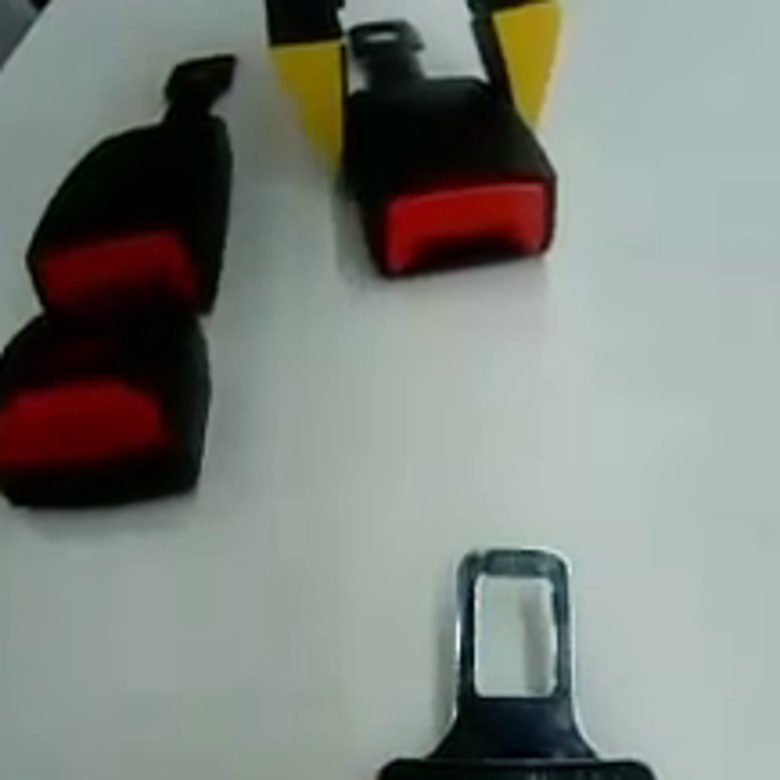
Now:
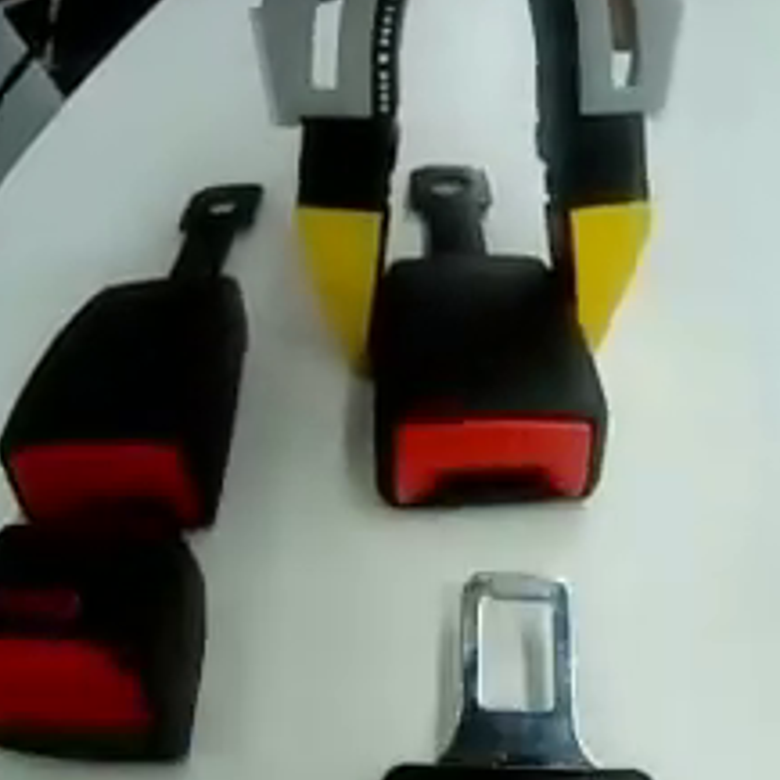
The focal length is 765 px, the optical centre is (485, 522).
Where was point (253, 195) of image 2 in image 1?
[227, 63]
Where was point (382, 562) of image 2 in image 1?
[363, 329]
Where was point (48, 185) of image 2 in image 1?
[36, 74]
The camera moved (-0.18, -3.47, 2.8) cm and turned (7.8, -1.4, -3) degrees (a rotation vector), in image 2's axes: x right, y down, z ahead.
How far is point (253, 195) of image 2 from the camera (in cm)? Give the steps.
Same point in image 1: (227, 63)
Lens distortion: too large to triangulate
Depth by eye ≈ 24.6 cm
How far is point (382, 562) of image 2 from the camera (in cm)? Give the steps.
Same point in image 1: (363, 329)
Lens distortion: small
With the camera's turn undone = (363, 329) rotated by (-7.8, 1.4, 3) degrees = (392, 432)
Shift in y = 432 - 562 = -130 px
Pixels from centre = 432 - 522 = -90 px
Depth = (focal length · move down - pixels from centre · move ahead) / shift = (765 · (-3.47) - (-90) · 2.8) / (-130) = (-2654.55 - (-252)) / (-130) = -2402.55 / (-130) = 18.5 cm
